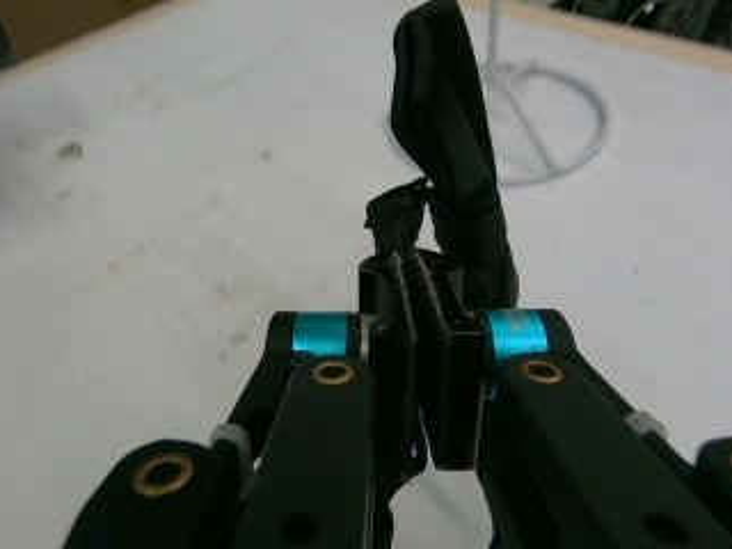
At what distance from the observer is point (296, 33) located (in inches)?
17.53

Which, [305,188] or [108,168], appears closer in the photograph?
[305,188]

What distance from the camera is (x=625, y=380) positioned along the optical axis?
198mm

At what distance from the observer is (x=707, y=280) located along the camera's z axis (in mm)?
225

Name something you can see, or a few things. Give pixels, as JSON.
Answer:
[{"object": "black strap", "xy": [449, 138]}]

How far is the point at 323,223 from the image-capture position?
0.28m

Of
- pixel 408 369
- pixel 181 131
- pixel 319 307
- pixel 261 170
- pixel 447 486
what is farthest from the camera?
pixel 181 131

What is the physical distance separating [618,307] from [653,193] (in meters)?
0.08

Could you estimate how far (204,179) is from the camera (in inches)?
12.44

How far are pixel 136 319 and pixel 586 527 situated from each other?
0.787 ft

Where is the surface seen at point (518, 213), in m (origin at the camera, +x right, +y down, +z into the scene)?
(0.080, -0.032, 0.265)

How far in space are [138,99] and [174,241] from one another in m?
0.19

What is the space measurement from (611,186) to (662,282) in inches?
2.68

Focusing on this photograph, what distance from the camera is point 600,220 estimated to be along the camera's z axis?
10.06 inches

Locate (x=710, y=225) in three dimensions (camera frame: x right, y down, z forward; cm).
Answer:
(16.8, -2.4, 24.6)

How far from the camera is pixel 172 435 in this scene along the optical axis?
0.662ft

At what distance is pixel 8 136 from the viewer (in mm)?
387

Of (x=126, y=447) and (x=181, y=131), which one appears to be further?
(x=181, y=131)
